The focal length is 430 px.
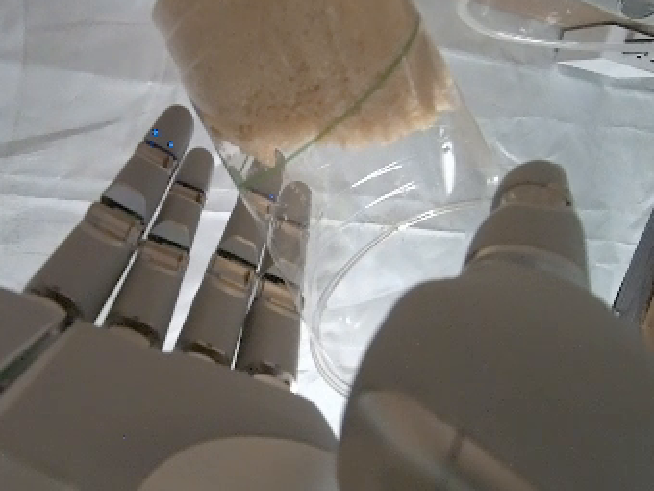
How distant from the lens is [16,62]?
1.403 feet

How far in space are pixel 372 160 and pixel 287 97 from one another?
0.086 ft

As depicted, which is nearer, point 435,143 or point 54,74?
point 435,143

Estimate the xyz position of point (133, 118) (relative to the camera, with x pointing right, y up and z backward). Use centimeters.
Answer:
(-24.4, 15.0, -50.3)

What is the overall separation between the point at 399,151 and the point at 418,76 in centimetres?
1.6

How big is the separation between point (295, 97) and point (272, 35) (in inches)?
0.58

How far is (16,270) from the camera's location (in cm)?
47.9

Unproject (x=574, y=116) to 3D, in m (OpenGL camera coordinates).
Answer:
(0.403, 0.203, -0.852)

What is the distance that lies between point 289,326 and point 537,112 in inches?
31.27

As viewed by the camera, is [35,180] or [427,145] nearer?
[427,145]

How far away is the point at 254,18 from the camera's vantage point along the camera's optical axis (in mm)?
106

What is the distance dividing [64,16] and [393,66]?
504 millimetres

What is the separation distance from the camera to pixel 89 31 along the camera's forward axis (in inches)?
18.00

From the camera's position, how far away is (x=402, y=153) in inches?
4.49

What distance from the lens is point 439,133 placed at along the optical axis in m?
0.114

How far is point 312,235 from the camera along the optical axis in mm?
122

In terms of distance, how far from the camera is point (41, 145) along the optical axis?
1.508 ft

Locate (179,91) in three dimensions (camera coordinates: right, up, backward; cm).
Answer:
(-19.0, 18.4, -52.4)

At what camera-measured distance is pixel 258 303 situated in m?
0.126

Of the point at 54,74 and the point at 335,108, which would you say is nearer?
the point at 335,108

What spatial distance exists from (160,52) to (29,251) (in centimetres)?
28.8
